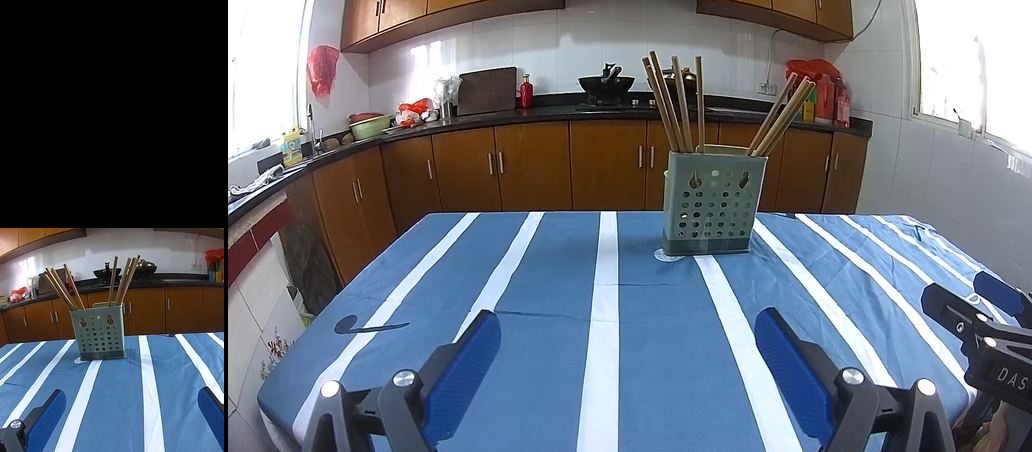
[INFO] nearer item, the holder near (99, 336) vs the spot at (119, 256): the holder near (99, 336)
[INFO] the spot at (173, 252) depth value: 1.79 m
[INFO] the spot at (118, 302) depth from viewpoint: 0.38 m
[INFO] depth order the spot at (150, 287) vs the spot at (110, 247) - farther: the spot at (110, 247)
